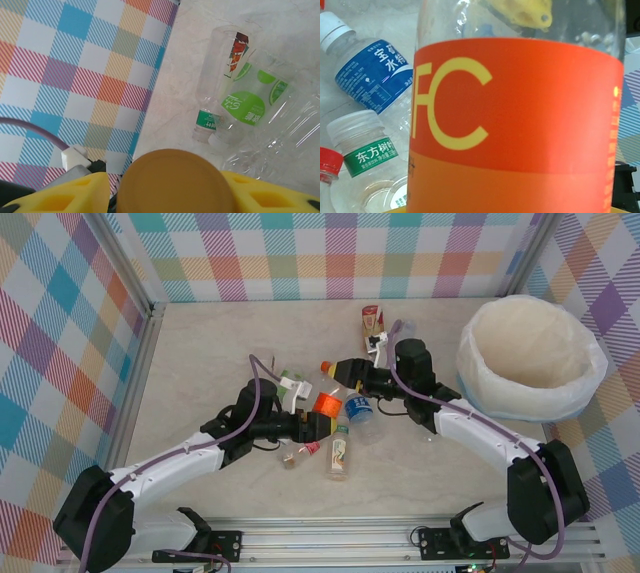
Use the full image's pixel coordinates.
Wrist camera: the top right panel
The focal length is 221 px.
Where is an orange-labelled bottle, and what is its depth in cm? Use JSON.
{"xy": [515, 139], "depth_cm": 4.4}
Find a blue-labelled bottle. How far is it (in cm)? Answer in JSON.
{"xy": [376, 71], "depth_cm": 18.5}
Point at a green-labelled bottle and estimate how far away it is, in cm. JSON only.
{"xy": [371, 156], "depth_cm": 17.4}
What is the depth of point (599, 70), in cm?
4.7
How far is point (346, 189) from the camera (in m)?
0.195
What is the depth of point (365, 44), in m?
0.188
